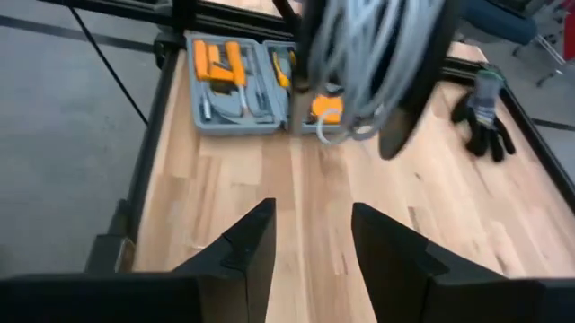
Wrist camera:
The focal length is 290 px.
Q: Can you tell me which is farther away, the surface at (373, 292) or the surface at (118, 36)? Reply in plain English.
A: The surface at (118, 36) is the farther one.
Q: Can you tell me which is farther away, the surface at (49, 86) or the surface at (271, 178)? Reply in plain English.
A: The surface at (49, 86) is the farther one.
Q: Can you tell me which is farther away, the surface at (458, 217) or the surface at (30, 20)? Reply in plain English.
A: The surface at (30, 20) is the farther one.
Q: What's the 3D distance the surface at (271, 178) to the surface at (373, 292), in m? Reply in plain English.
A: I'd say 0.32 meters.
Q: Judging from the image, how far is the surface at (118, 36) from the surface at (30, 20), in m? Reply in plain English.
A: Roughly 0.37 meters in a straight line.
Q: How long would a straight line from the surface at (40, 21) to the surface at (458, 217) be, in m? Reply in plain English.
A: About 1.88 meters.
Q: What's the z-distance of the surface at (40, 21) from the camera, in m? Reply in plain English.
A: Approximately 1.38 meters.
